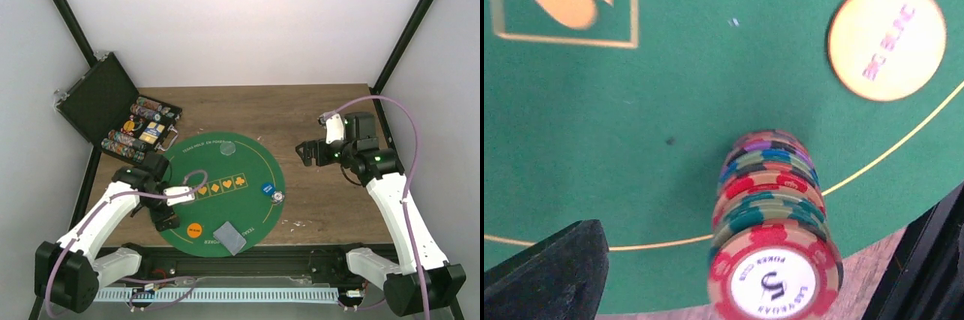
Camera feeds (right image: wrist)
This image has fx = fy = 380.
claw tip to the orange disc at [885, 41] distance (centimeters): 9.7
